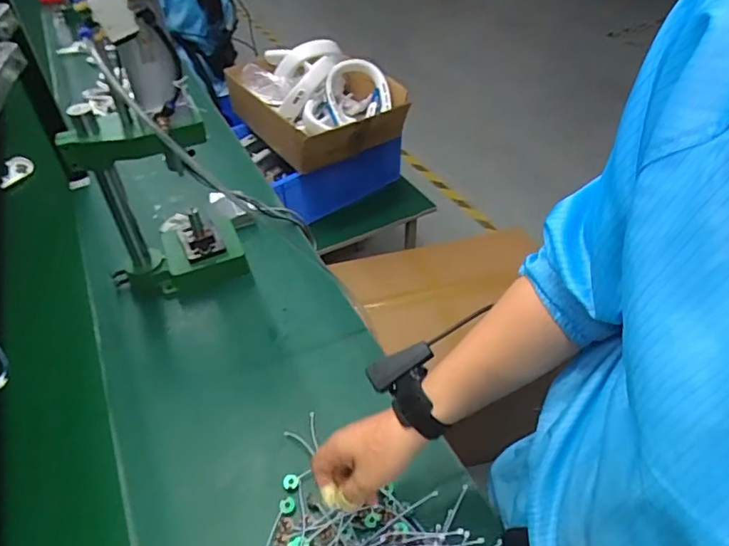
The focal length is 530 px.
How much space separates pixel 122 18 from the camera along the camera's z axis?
23.47 inches

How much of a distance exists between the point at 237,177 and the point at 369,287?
39.7cm

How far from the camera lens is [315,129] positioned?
4.365 ft

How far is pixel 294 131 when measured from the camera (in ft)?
4.11

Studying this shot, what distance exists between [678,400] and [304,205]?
121.4cm

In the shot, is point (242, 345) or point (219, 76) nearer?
point (242, 345)

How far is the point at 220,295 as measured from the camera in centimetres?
89.6

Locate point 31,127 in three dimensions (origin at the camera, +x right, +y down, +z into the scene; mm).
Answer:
(-737, -324, 1120)

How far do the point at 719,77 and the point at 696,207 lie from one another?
57 millimetres

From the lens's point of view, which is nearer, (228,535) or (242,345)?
(228,535)

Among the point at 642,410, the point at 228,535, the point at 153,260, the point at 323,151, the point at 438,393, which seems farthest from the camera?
the point at 323,151

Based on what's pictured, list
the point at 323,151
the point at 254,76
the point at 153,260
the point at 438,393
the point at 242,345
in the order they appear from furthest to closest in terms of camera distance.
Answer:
the point at 254,76
the point at 323,151
the point at 153,260
the point at 242,345
the point at 438,393

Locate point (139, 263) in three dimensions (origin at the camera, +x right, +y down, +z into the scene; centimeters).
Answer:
(-38.6, -1.7, 88.3)

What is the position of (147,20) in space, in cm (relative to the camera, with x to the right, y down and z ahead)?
(-26.6, -31.0, 62.3)

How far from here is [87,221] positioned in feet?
3.54

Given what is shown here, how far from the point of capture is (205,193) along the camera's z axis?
43.00 inches

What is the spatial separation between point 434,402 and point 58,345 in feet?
2.64

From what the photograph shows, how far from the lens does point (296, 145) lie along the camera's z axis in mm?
1281

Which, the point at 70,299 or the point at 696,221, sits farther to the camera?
the point at 70,299

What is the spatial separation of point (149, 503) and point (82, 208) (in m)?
0.72

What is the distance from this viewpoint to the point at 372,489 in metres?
0.51

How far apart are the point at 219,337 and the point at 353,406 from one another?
0.25m

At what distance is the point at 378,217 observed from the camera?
4.792 ft
